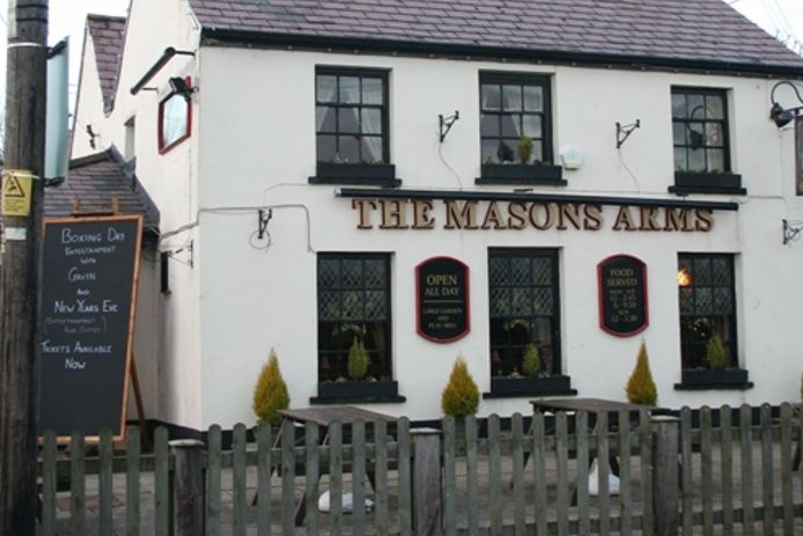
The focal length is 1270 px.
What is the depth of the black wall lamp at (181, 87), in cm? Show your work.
Edge pixels: (169, 78), (196, 92)
Actual size ≈ 35.9 cm
Apparent size = √((196 − 169)² + (92 − 78)²) = 30 px
Depth = focal length × actual size ÷ apparent size = 1270 × 35.9 ÷ 30 = 1519.8 cm
